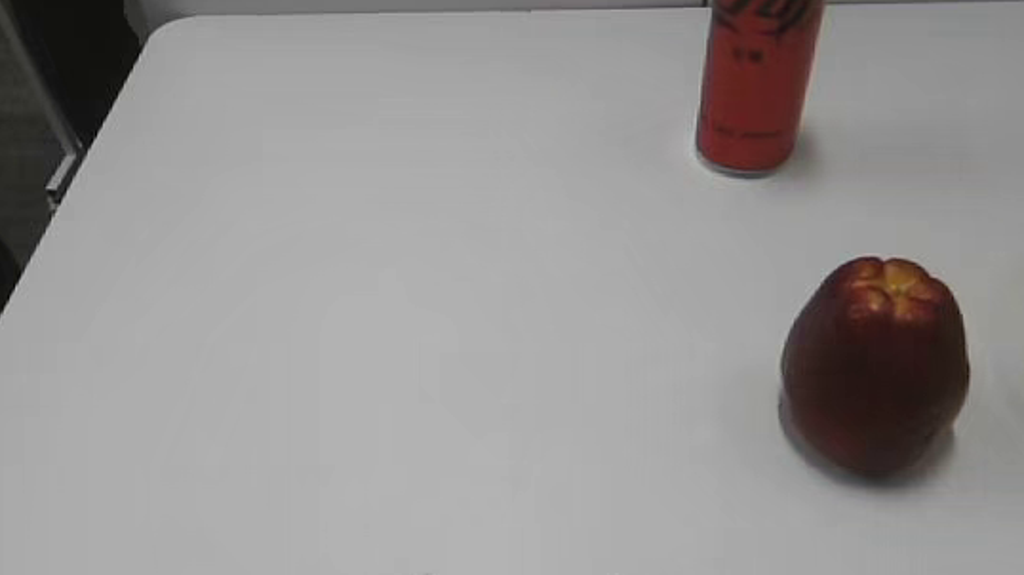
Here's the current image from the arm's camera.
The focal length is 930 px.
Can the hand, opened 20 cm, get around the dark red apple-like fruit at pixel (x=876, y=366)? Yep
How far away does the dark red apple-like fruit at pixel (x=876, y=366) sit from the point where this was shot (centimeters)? Roughly 34 cm.
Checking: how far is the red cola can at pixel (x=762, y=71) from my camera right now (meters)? Somewhere near 0.47 m.
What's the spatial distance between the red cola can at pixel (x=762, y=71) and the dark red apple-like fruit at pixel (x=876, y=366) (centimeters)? ~19 cm
